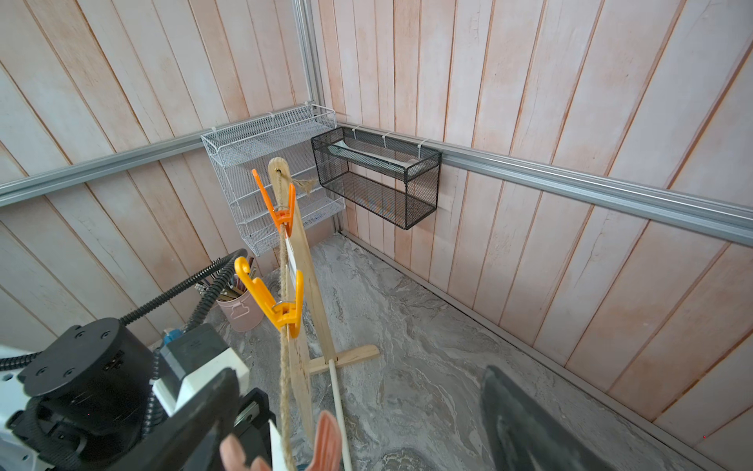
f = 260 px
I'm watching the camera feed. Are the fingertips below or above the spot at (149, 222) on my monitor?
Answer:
Below
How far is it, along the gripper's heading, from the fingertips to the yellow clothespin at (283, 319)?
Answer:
81 millimeters
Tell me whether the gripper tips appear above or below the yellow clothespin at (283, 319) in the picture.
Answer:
Below
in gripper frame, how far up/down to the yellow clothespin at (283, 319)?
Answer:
50 millimeters down
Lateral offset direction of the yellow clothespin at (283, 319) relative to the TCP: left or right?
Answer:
Left
